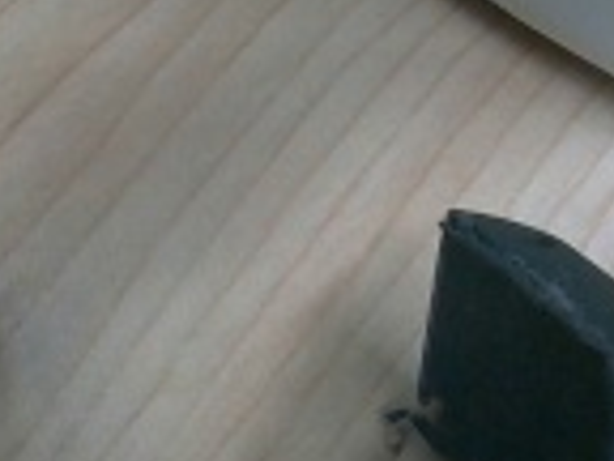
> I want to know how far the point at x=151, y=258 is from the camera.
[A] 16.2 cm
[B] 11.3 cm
[B] 11.3 cm
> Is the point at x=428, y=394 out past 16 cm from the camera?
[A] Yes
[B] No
[B] No
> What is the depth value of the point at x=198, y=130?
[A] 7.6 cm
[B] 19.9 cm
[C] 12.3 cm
[C] 12.3 cm
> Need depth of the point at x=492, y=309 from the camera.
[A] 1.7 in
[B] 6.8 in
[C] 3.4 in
[C] 3.4 in
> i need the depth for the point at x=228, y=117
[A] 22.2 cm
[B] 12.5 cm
[B] 12.5 cm
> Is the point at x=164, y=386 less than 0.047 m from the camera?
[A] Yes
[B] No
[B] No
